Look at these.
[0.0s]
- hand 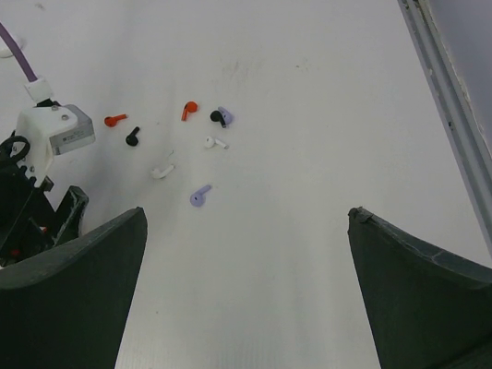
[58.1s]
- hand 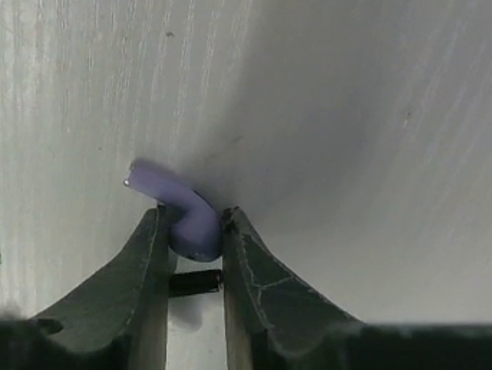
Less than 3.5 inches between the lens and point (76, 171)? No
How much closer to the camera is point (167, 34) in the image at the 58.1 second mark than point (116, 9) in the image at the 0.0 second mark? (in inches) 20.4
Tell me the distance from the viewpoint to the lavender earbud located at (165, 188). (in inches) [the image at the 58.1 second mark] 5.7
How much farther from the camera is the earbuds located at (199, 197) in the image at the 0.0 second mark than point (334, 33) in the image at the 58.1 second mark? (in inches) 12.4
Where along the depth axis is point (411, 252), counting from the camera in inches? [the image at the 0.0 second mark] 3.7
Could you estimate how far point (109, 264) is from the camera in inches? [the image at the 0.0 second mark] 4.4
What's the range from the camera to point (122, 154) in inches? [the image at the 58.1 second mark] 5.6
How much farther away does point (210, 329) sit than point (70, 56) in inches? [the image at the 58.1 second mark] 1.9
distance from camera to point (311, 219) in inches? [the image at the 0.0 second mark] 16.6
